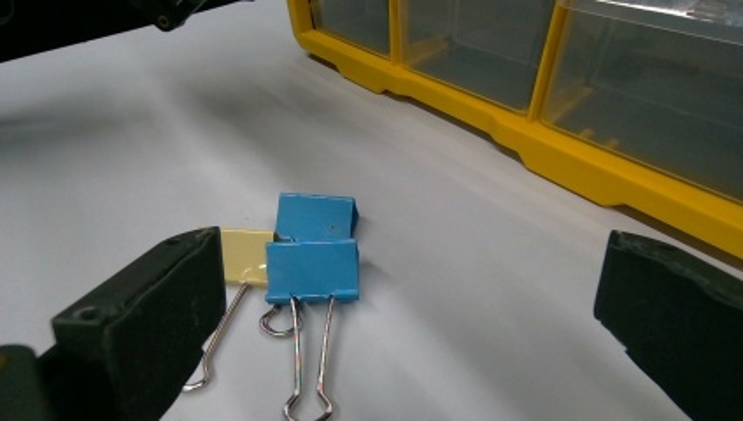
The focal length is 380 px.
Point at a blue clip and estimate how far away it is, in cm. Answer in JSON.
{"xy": [312, 267], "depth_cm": 17.2}
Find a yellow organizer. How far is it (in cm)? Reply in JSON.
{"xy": [596, 83], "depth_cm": 19.0}
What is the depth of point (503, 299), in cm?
17.4
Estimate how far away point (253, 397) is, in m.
0.153
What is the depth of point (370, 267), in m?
0.193
